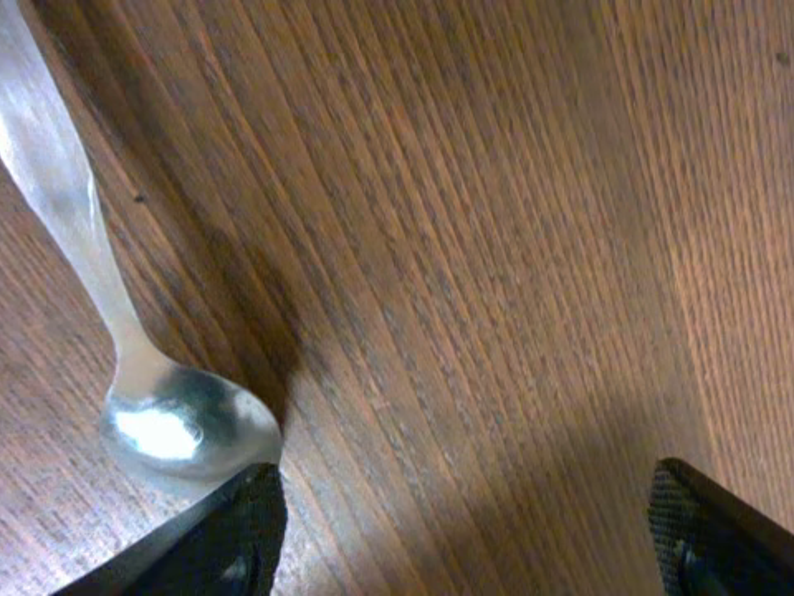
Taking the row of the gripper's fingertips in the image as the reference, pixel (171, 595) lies below it.
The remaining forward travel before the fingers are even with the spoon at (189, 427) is 12 mm.
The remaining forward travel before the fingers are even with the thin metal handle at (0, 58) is 22 mm.
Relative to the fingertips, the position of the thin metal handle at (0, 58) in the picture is higher.
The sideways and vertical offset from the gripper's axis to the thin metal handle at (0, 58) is 74 mm left and 69 mm up.
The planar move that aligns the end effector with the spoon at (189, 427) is 54 mm left and 4 mm up.
